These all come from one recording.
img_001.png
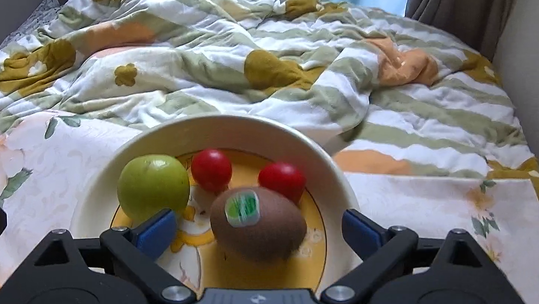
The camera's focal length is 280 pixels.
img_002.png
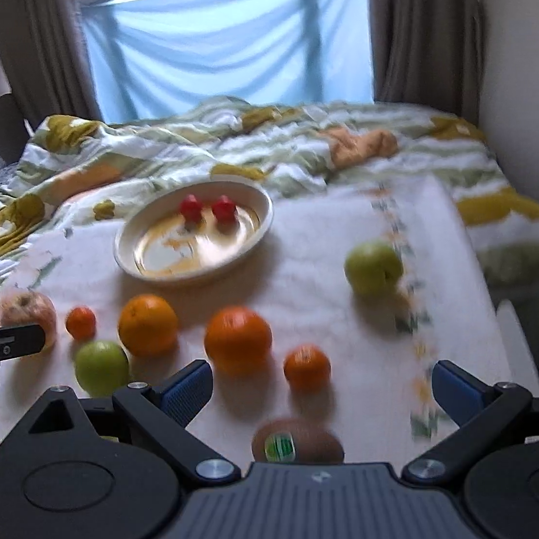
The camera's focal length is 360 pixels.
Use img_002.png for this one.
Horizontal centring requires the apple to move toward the left.
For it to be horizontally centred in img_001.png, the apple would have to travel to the right.
